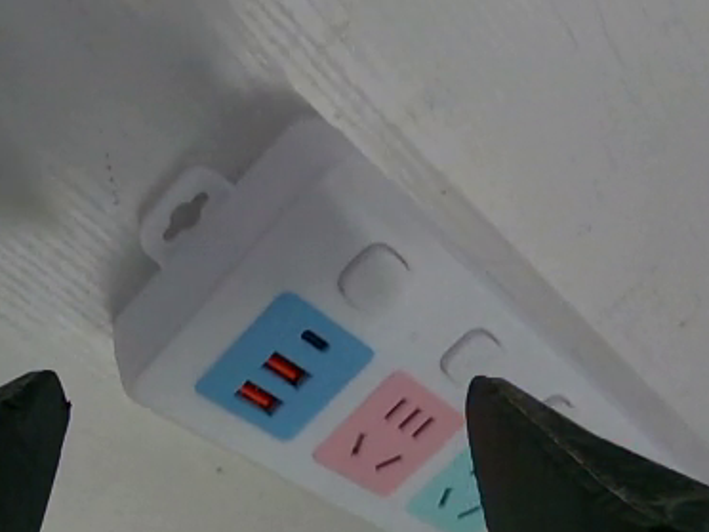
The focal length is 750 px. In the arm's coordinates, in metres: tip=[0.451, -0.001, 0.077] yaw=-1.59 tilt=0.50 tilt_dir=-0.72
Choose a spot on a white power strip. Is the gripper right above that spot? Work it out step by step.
White power strip: at (309, 328)
Where the gripper would land: (225, 325)
Error right in the picture: about 0.021 m
Error up in the picture: about -0.005 m
Picture right, in the arm's axes = (cos(yaw), sin(yaw)) = (cos(-1.59), sin(-1.59)) = (-0.019, -1.000)
Picture up, in the arm's axes = (-sin(yaw), cos(yaw)) = (1.000, -0.019)
Move = error right * picture right + error up * picture up = 0.021 * (-0.019, -1.000) + (-0.005) * (1.000, -0.019) = (-0.005, -0.021) m
New position = tip + move = (0.451, -0.001) + (-0.005, -0.021) = (0.446, -0.022) m
Length of the move = sqrt((-0.005)^2 + (-0.021)^2) = 0.022 m
Lined up (within 0.02 m)? 0.022 >= 0.02, so no
